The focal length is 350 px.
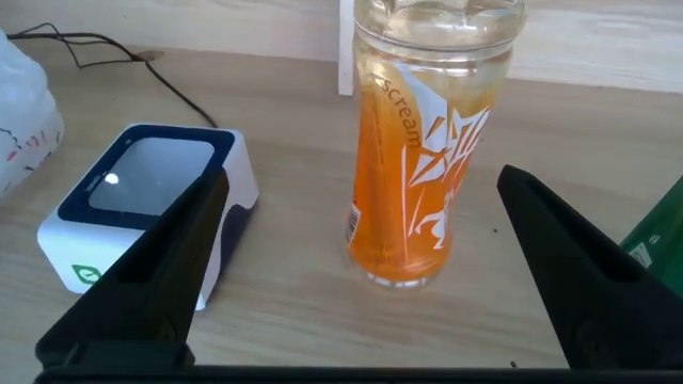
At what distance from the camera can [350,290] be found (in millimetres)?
228

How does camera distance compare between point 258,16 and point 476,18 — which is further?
point 258,16

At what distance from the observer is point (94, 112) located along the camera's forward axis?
401mm

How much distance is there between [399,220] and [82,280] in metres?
0.192

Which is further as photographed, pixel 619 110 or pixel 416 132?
pixel 619 110

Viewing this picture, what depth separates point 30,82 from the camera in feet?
0.951

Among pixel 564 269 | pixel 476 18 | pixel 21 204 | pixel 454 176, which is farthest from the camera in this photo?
pixel 21 204

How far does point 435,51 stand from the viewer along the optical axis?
0.125m

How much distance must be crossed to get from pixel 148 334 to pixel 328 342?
15.2 cm

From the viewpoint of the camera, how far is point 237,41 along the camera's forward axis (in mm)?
501

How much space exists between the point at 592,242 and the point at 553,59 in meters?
0.454

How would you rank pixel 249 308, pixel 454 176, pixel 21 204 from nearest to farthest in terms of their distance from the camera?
pixel 454 176 < pixel 249 308 < pixel 21 204

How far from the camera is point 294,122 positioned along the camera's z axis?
375mm

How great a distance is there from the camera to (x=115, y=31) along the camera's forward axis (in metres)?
0.542

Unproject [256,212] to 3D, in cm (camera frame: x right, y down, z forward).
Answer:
(-6.8, 1.7, 28.1)

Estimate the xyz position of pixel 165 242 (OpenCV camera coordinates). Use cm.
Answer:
(-4.4, 1.3, 8.7)

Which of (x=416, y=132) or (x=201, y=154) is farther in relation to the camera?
(x=201, y=154)

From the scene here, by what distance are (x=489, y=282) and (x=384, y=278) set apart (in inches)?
2.91

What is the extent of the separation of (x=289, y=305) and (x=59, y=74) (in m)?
0.483

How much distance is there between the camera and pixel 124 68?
0.484 meters

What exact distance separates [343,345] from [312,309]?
2.9 cm

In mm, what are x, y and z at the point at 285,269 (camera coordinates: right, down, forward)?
(-38, 54, 241)

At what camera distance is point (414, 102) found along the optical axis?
0.446 ft
